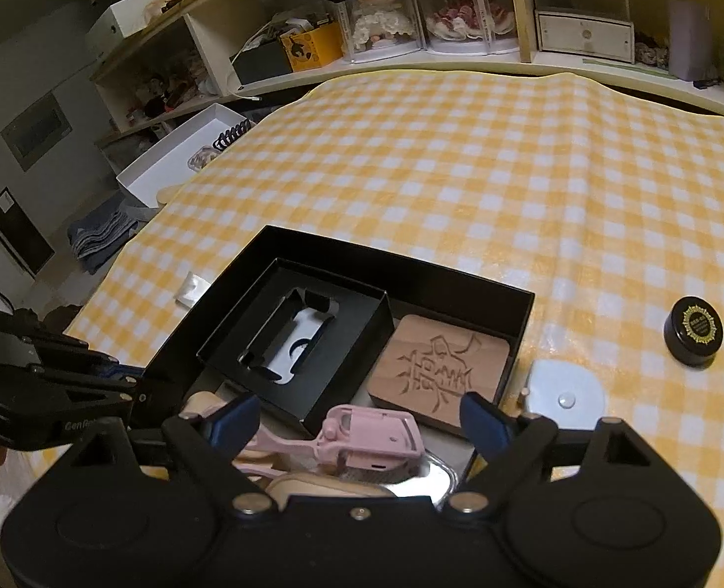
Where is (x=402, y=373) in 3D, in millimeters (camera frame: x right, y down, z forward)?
(24, 48, 217)

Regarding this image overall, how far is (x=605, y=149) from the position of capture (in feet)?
1.02

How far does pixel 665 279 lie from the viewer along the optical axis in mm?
217

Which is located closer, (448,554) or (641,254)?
(448,554)

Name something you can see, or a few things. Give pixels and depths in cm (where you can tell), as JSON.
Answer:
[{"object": "clear plastic case", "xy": [435, 477]}, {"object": "small round black jar", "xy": [695, 331]}, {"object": "white rounded disc", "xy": [564, 393], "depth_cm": 18.9}, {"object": "pink eyelash curler", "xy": [370, 445], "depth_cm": 17.2}]

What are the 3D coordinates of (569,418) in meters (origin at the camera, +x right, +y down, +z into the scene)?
(0.120, 0.071, 0.180)

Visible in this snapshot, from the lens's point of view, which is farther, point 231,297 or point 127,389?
point 231,297

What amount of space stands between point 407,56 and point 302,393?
61.9 cm

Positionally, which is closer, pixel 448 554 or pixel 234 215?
pixel 448 554

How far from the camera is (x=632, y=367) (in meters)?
0.19

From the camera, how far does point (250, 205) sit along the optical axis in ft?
1.30

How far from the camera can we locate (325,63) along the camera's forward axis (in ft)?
2.17

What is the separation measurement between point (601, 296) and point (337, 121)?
0.40 meters

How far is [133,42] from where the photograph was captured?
0.69 meters

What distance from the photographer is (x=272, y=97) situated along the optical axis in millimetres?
717

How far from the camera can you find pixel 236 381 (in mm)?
225

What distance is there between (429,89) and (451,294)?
393mm

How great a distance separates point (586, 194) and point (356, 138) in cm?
27.6
